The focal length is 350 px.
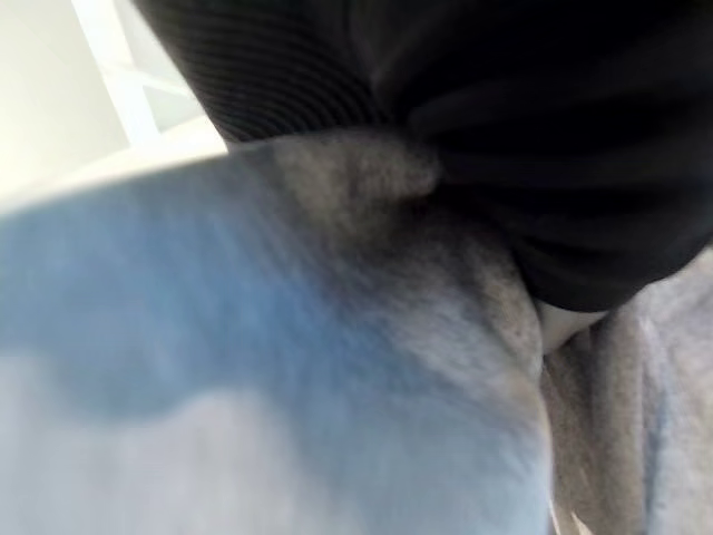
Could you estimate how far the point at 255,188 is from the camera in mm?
77

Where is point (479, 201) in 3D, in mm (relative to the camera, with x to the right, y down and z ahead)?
(24, -18, 74)

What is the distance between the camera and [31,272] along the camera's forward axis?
6.1cm

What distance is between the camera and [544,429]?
0.278ft

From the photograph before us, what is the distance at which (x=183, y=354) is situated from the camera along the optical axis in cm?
6.7

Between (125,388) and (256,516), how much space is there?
0.03 meters

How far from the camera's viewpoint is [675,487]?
0.10 metres

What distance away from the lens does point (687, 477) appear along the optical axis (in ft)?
0.32

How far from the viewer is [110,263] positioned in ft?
0.22

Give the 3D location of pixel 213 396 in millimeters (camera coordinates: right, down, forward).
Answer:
(-29, 21, 67)

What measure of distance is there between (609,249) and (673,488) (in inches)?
3.24

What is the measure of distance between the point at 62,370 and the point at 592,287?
0.344 feet

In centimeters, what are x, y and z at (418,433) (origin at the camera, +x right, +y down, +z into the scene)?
(1.2, 3.1, 7.5)

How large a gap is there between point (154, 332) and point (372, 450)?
49 millimetres

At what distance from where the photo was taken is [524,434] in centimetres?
8.1

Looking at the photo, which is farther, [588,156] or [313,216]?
[313,216]

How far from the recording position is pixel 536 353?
0.09m

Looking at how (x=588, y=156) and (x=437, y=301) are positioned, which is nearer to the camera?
(x=588, y=156)

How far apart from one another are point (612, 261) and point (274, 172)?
0.07 metres

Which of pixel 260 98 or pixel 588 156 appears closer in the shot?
pixel 588 156

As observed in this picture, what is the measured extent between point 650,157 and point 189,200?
3.10 inches
